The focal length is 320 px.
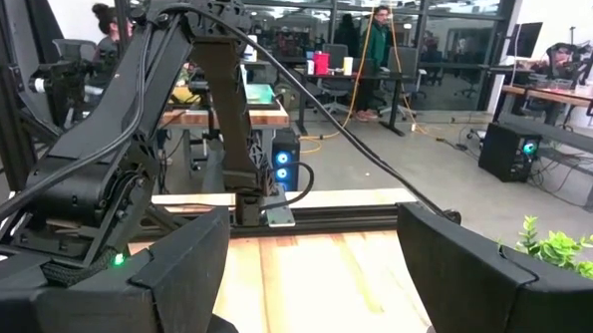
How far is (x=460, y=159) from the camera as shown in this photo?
11.567ft

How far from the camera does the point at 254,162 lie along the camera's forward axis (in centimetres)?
53.8

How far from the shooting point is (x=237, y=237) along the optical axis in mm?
600

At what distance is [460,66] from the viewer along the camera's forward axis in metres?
4.693

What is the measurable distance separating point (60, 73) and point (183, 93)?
0.527m

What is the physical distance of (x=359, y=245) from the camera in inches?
23.64

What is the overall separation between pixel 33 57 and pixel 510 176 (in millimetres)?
4863

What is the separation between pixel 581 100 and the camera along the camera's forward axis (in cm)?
255.7

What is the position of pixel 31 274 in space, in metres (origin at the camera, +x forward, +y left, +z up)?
(0.187, 0.158, -0.065)

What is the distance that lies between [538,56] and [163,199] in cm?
413.7

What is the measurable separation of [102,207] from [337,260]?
0.421 m

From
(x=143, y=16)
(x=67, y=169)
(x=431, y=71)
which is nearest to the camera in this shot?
(x=67, y=169)

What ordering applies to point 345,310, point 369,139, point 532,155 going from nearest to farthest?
1. point 345,310
2. point 532,155
3. point 369,139

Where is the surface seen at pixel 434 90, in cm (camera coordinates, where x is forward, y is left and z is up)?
(480.7, -202.5, 112.4)

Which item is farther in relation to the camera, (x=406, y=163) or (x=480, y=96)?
(x=480, y=96)

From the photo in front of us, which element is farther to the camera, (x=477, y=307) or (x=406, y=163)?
(x=406, y=163)

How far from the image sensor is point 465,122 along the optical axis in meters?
4.858

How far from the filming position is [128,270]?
0.064m

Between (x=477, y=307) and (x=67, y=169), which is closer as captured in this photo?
(x=477, y=307)

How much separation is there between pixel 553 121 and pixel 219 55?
12.562 feet

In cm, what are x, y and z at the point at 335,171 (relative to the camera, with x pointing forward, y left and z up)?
(301.1, -35.7, -5.1)

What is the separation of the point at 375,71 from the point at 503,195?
205.6 centimetres

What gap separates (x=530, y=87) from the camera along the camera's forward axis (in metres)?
3.125
